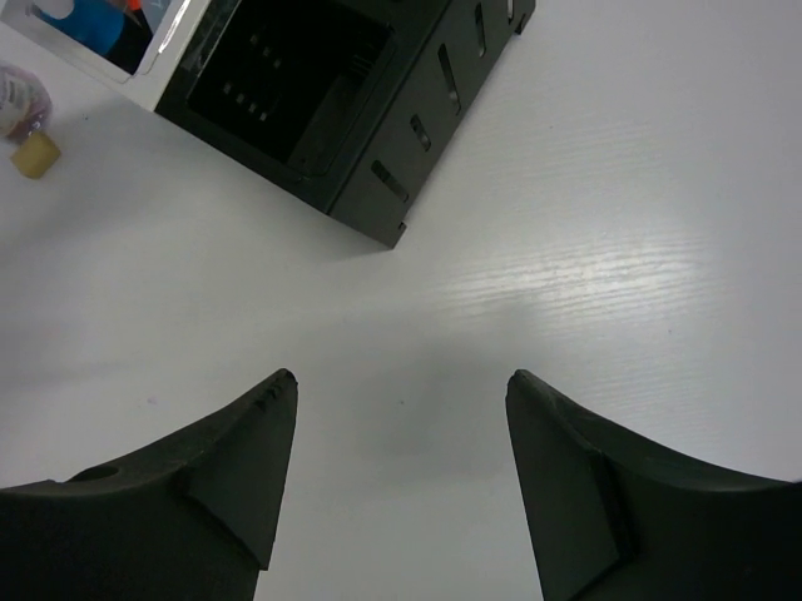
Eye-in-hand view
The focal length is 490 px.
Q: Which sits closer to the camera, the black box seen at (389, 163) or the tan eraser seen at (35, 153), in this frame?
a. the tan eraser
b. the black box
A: b
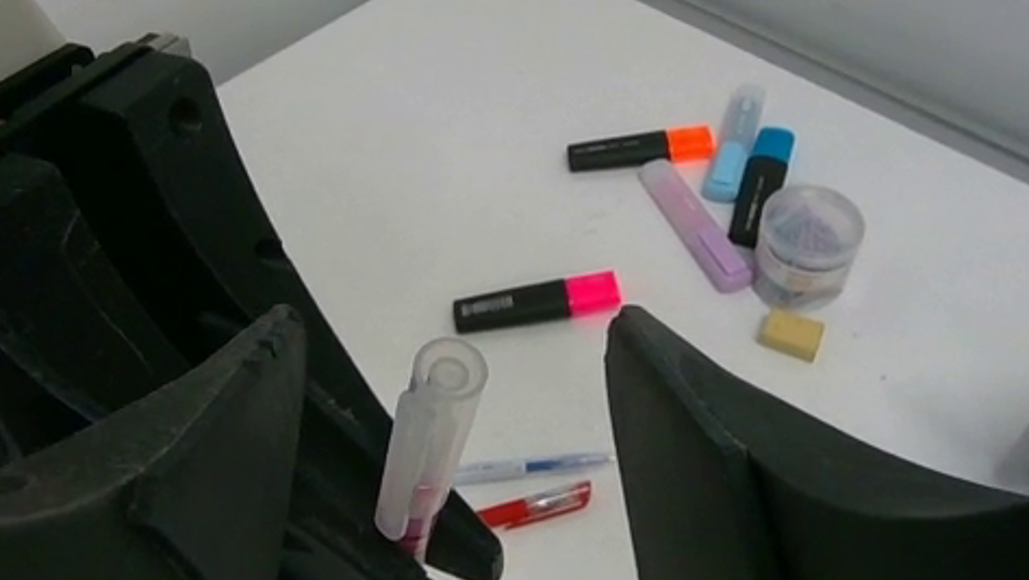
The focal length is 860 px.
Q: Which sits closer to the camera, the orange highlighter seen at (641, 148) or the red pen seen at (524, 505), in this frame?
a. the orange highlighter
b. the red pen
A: b
